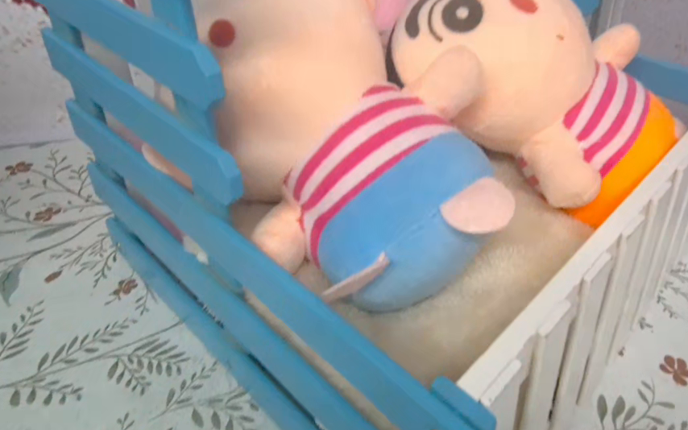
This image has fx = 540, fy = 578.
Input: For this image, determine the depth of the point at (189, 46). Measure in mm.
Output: 182 mm.
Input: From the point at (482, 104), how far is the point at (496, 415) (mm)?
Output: It's about 146 mm.
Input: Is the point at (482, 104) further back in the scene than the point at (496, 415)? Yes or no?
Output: yes
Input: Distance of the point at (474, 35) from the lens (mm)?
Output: The camera is 253 mm from the point at (474, 35).
